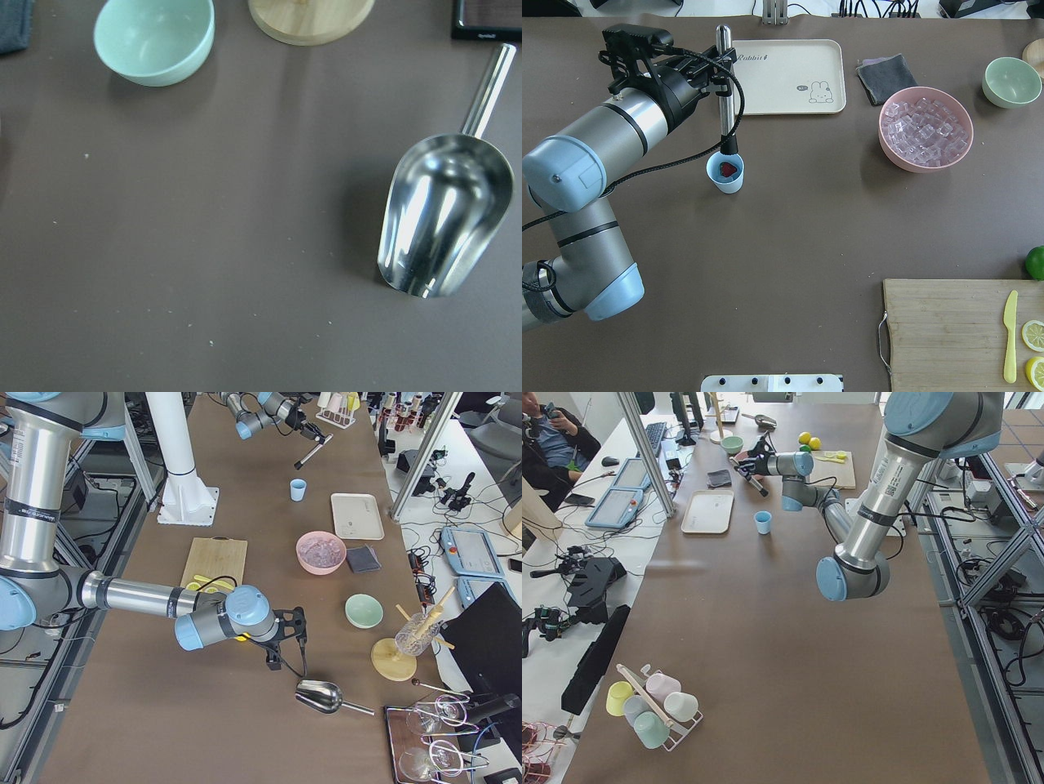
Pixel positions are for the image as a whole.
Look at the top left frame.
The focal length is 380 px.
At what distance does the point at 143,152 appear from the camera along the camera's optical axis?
1.314 feet

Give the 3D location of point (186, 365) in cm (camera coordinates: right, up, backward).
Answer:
(-6.9, -15.4, -34.2)

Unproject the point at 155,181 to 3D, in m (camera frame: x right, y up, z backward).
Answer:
(-0.110, 0.014, -0.391)

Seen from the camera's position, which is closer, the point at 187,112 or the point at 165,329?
the point at 165,329

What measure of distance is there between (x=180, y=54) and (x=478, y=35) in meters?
0.31

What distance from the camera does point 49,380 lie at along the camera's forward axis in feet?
1.16

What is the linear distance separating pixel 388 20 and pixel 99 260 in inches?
15.48

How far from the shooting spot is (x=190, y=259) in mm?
366

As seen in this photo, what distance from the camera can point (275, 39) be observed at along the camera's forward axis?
0.41 m

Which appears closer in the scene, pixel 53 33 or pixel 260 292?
pixel 260 292

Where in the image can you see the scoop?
[444,216]

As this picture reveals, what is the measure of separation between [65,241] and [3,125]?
0.16 m

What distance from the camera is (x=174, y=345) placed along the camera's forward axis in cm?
34.7

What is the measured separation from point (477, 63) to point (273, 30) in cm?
21.4

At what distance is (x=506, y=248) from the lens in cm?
33.5

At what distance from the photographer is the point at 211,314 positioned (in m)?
0.35

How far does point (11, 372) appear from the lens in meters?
0.36

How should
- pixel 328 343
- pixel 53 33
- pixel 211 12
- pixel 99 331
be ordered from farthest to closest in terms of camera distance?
pixel 53 33
pixel 211 12
pixel 99 331
pixel 328 343
